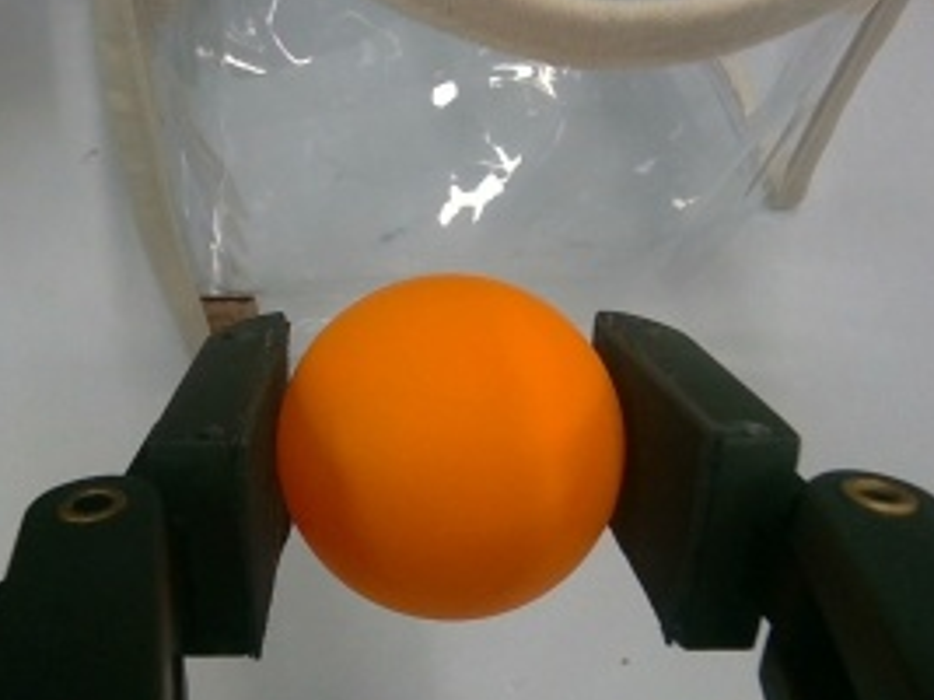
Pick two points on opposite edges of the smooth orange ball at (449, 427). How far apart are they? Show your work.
True size ≈ 4.2 cm
Endpoints: (449, 278), (449, 617)
Size in the image = 617 - 278 = 339 px
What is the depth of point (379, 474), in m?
0.08
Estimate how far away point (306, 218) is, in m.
0.32
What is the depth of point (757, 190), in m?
0.30
